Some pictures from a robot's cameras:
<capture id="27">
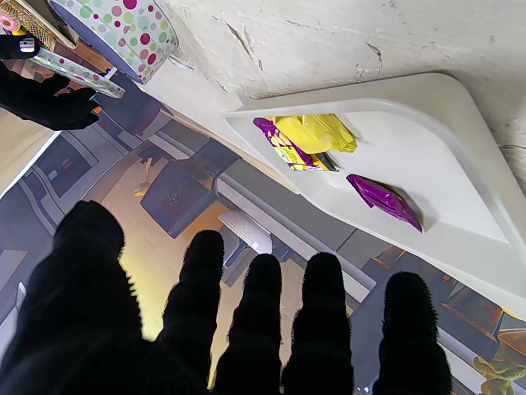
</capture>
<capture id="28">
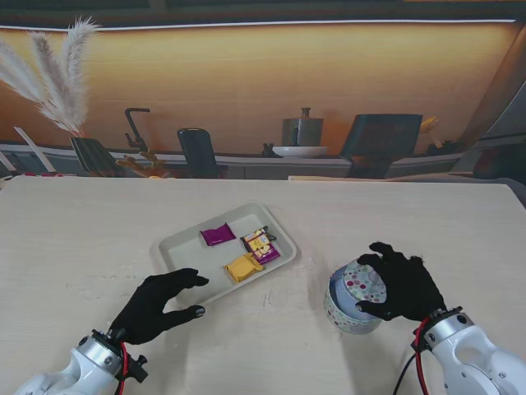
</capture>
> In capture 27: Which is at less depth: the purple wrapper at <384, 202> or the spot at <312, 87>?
the spot at <312, 87>
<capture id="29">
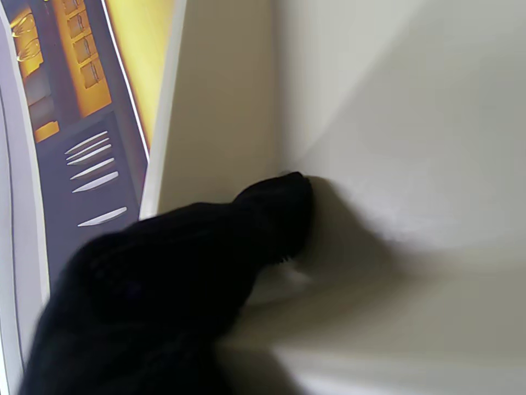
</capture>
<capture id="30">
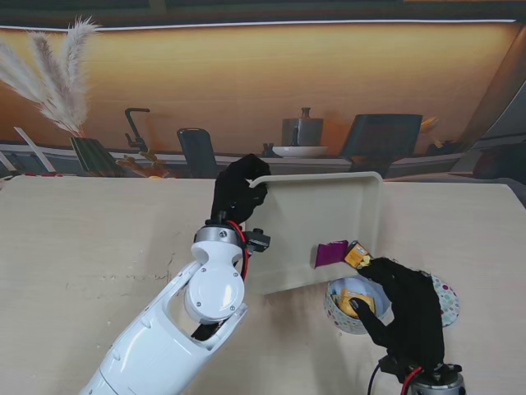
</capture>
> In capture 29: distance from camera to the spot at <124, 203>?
44.2 centimeters
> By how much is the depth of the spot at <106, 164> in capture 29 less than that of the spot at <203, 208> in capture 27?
20.9 centimeters
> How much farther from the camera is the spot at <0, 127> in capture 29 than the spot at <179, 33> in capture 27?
14.8 centimeters
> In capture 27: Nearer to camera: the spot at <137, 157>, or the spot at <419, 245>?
the spot at <419, 245>
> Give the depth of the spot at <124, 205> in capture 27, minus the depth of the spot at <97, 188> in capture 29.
30.8 centimeters
